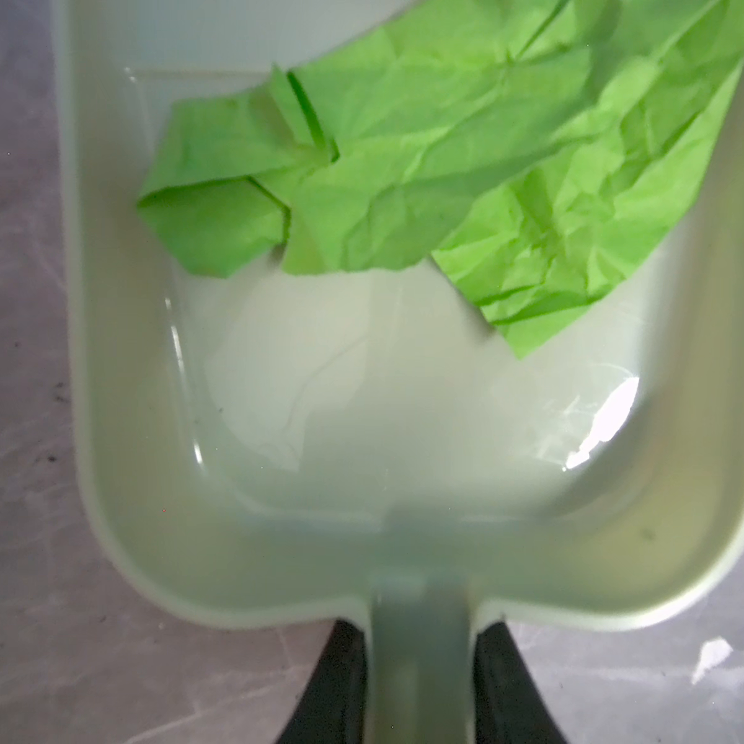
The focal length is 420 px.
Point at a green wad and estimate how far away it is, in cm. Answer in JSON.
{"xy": [498, 137], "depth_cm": 7.7}
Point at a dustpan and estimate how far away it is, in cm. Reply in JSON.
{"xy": [333, 460], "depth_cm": 9.5}
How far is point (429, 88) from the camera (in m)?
0.079
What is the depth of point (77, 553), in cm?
10.0
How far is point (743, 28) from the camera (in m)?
0.076
